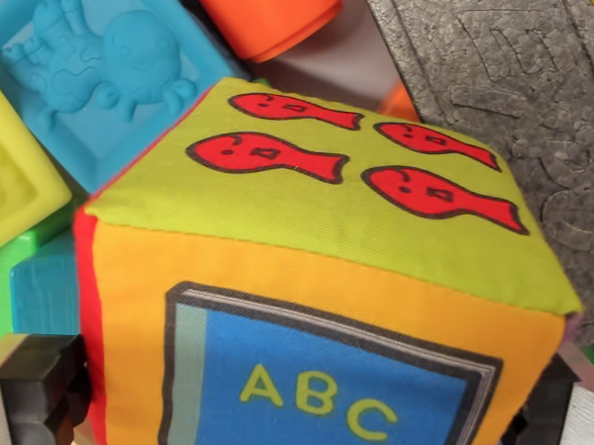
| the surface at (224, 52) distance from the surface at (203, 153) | 0.068 m |
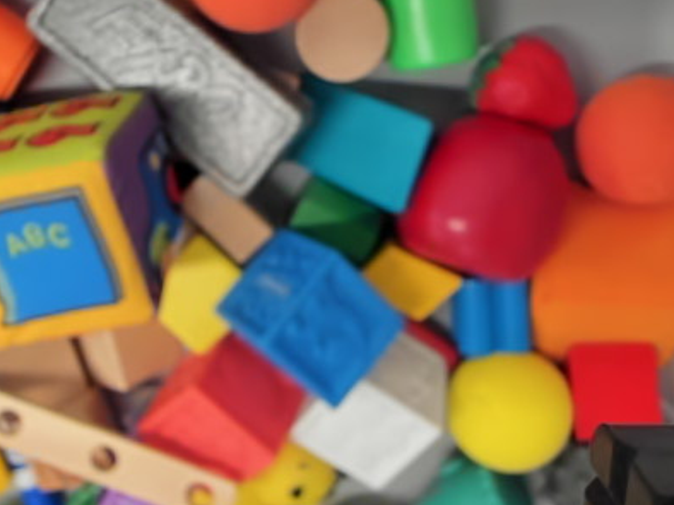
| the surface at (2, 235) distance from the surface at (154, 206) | 0.063 m |
